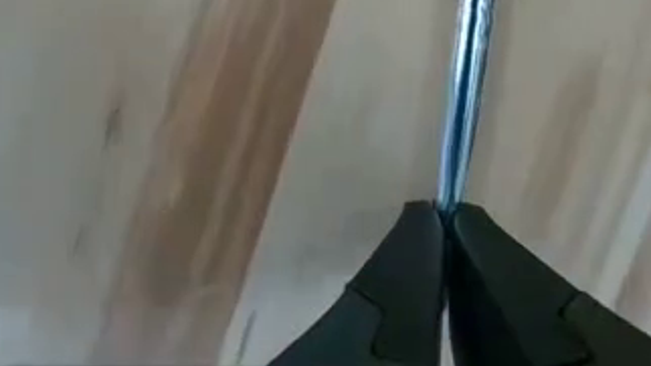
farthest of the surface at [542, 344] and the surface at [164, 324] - the surface at [164, 324]
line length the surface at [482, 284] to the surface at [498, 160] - 4.2 cm
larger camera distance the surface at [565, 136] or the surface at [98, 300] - the surface at [565, 136]
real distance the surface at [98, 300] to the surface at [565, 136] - 8.4 cm
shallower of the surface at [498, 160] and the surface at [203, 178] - the surface at [203, 178]
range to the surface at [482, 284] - 7.8 cm
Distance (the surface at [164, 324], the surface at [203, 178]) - 2.2 cm
